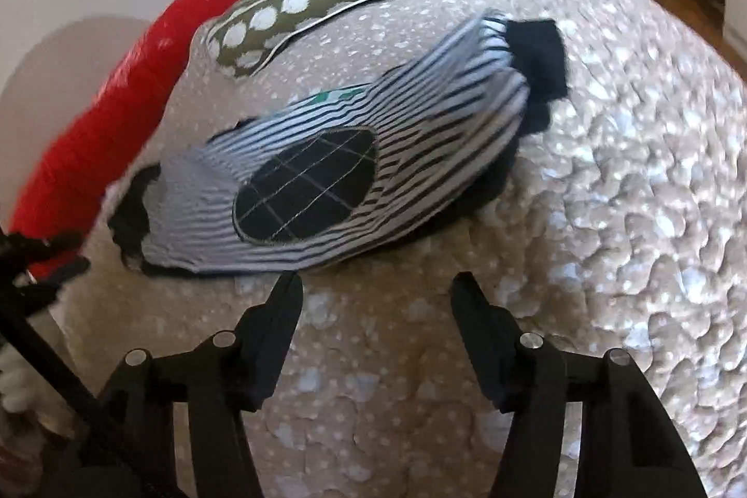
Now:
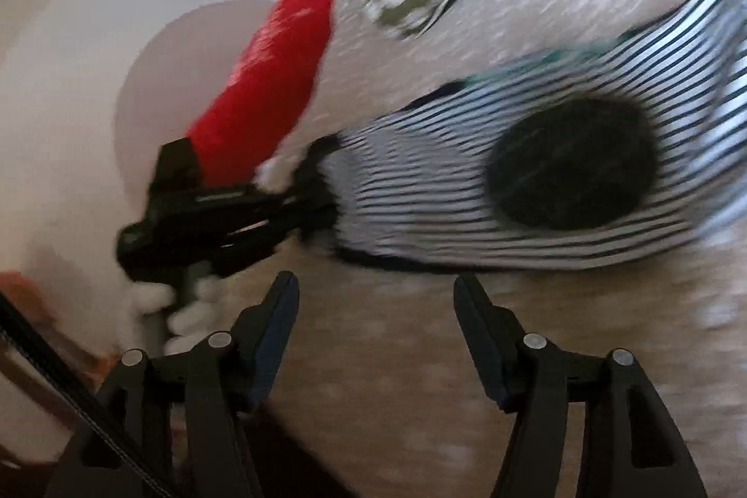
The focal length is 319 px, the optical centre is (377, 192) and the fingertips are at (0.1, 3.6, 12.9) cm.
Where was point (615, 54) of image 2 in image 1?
[366, 92]
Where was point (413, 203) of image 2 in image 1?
[194, 221]
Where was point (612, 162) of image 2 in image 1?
[336, 181]
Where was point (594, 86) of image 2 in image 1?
[345, 120]
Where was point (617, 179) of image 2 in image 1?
[334, 194]
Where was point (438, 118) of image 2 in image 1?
[225, 151]
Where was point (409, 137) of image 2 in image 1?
[203, 166]
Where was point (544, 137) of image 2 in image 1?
[290, 165]
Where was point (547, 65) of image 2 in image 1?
[314, 104]
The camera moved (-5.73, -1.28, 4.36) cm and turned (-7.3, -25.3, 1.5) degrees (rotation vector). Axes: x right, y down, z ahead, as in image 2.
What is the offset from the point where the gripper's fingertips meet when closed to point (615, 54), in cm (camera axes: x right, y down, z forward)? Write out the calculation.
Match in image 1: (366, 92)
Lens distortion: too large to triangulate
Estimated depth: about 13.3 cm
Right of the camera: about 13.8 cm
Down from the camera: about -8.1 cm
Offset = (right, down, depth) - fingertips = (13.8, -8.1, 13.3) - (0.1, 3.6, 12.9) = (13.7, -11.7, 0.4) cm
Between the fingers? no
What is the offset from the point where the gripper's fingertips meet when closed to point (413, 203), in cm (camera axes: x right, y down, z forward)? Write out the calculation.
Match in image 1: (194, 221)
Lens distortion: too large to triangulate
Estimated depth: about 20.9 cm
Right of the camera = (x - centre x) * depth / focal length = (413 - 377) * 20.9 / 319 = 2.4 cm
Down from the camera = (y - centre y) * depth / focal length = (203 - 192) * 20.9 / 319 = 0.7 cm
Offset = (right, down, depth) - fingertips = (2.4, 0.7, 20.9) - (0.1, 3.6, 12.9) = (2.3, -2.9, 8.0) cm
Between the fingers? no
